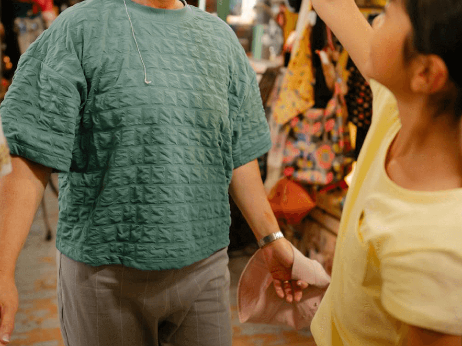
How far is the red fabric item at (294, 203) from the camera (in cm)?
318.9
